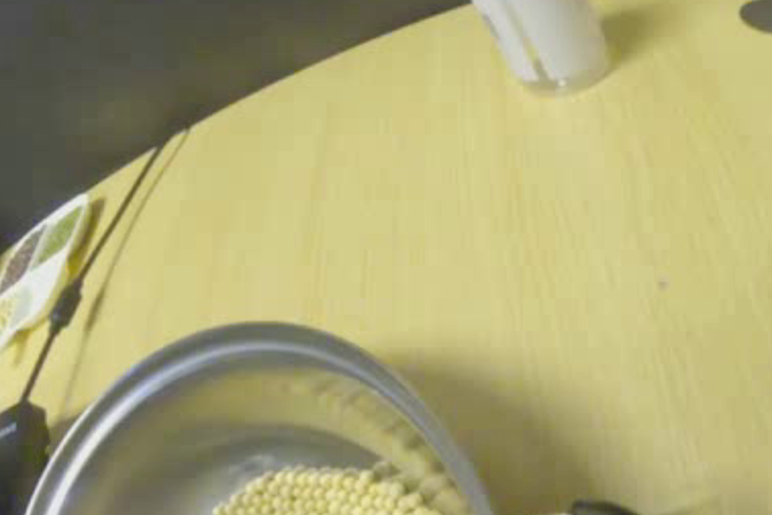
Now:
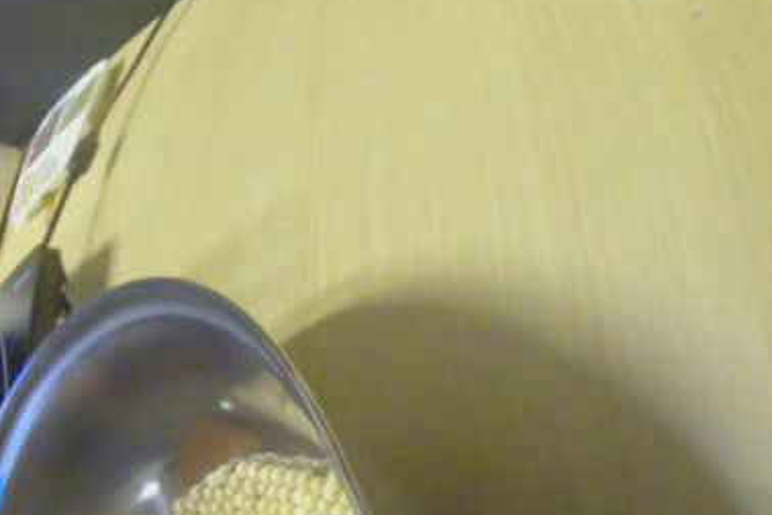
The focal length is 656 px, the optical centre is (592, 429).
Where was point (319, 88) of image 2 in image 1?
[311, 293]
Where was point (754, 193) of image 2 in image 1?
[716, 455]
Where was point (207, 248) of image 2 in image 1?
hidden
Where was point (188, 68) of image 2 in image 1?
[173, 231]
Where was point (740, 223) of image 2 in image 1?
[704, 483]
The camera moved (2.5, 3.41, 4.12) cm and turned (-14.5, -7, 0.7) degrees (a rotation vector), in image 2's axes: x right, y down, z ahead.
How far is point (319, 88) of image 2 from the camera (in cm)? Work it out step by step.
Same point in image 1: (311, 293)
Lens distortion: too large to triangulate
Estimated depth ≈ 27.8 cm
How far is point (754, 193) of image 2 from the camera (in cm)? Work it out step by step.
Same point in image 1: (716, 455)
Lens distortion: too large to triangulate
Estimated depth ≈ 19.1 cm
